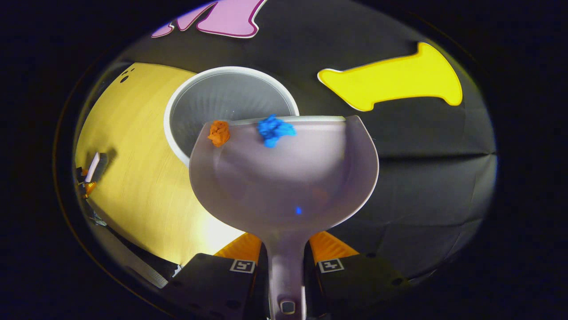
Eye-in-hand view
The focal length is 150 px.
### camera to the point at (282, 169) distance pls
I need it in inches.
I'd estimate 6.5 inches.

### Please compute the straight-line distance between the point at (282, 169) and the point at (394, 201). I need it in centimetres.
Around 52.3 centimetres.

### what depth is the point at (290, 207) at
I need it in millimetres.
Its depth is about 147 millimetres.

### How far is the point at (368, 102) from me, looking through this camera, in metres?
Maybe 0.223 metres.

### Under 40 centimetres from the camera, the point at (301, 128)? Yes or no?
Yes

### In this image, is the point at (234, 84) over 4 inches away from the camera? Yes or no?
Yes

